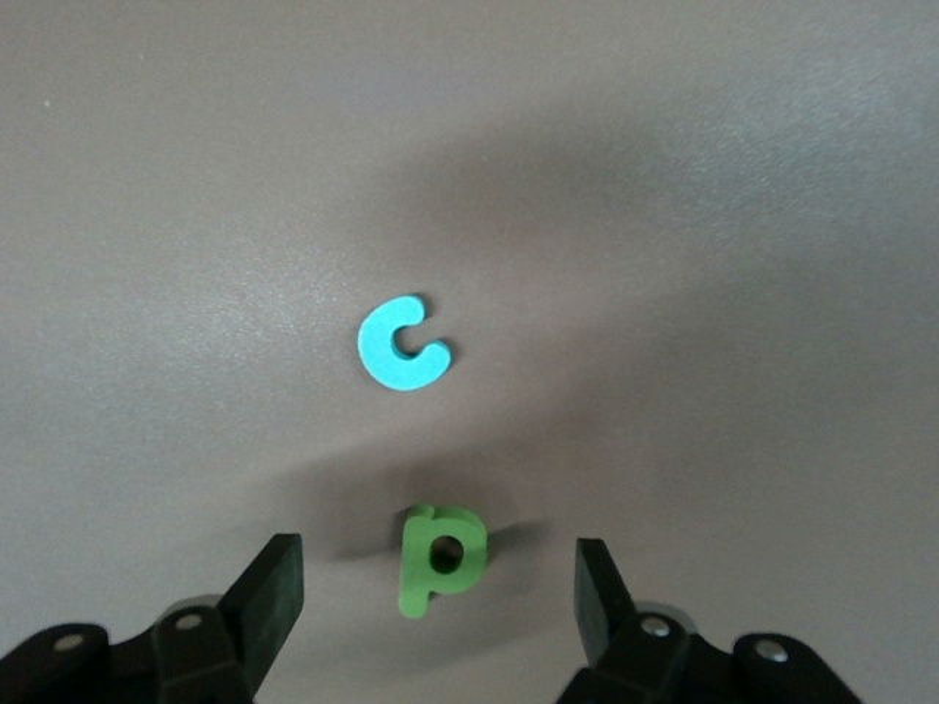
### How far across, left or right, is the small green letter from the jaws (millimetres)?
left: 3

